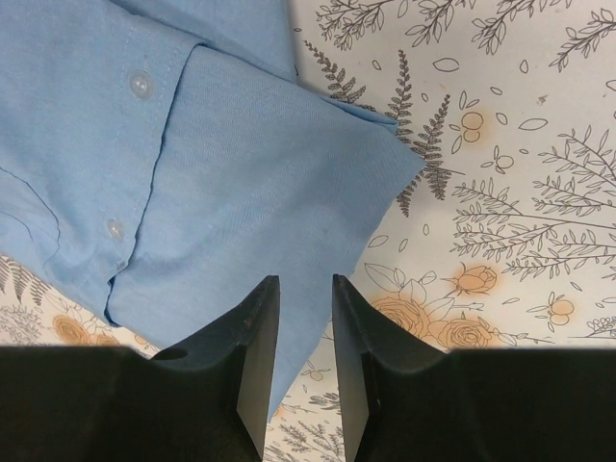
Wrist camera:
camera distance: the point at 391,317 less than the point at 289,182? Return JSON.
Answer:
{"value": false}
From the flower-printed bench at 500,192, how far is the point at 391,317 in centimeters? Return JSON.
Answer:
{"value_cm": 9.5}
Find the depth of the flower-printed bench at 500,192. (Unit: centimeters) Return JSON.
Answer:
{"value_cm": 17.7}
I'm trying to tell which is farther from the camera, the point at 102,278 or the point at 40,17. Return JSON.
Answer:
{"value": "point at 102,278"}
